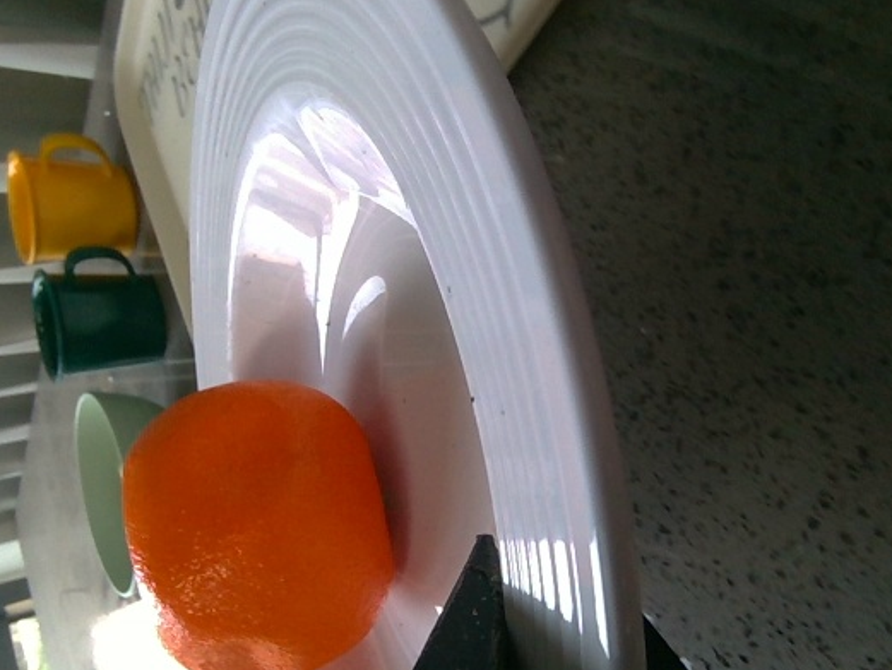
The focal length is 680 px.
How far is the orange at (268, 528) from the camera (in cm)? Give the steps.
Physical size ≈ 5.2 cm
Endpoints: (131, 559), (382, 504)
Apparent size = sqrt((382 - 131)^2 + (559 - 504)^2) = 257 px
Distance = focal length * physical size / apparent size = 680 * 5.2 / 257 = 13.8 cm
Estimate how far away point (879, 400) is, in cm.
13.7
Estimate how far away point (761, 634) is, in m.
0.163
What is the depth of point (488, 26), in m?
0.198
